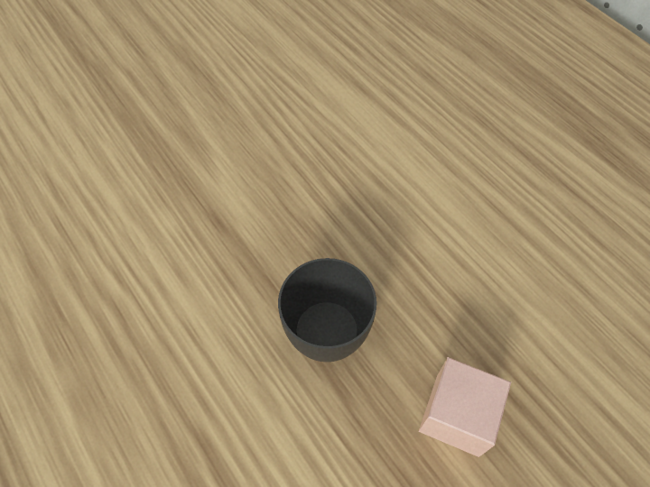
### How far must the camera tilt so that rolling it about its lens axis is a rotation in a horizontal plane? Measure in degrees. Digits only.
30

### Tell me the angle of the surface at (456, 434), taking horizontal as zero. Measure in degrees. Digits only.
89

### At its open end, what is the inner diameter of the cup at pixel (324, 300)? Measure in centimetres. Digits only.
6

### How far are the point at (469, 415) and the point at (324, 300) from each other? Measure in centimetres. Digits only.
14

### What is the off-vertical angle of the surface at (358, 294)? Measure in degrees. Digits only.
9

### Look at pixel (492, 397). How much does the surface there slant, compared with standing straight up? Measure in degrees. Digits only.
90

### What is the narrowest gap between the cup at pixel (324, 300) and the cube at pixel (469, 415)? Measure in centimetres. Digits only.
5

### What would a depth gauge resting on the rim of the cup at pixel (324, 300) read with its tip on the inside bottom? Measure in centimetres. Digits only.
5

